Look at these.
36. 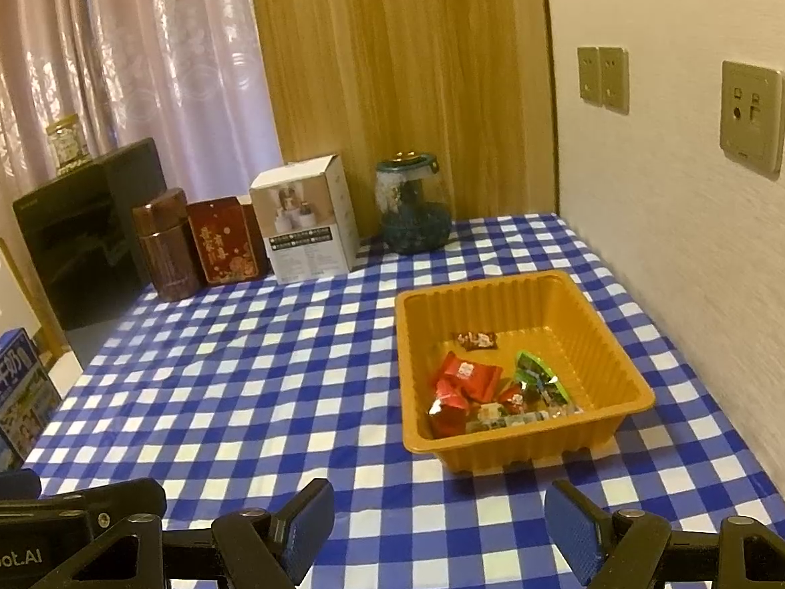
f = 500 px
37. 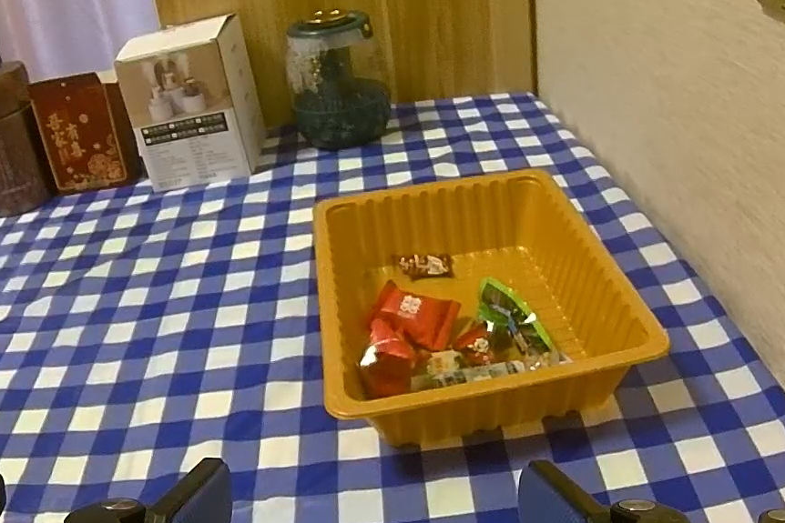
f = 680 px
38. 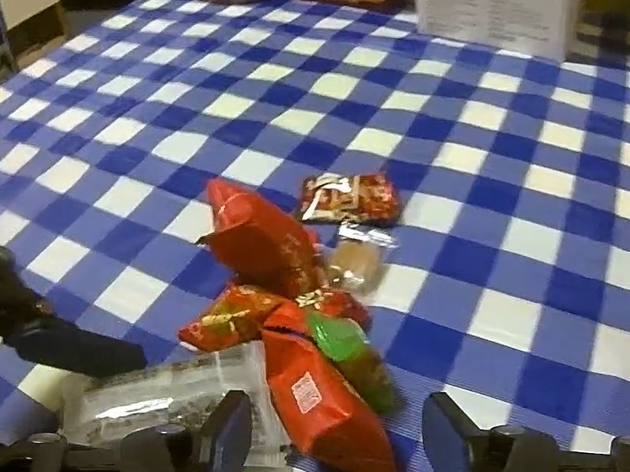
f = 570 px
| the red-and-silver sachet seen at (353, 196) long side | 2.1 inches. |
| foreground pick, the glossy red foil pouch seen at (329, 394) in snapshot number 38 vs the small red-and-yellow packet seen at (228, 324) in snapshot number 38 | The glossy red foil pouch. |
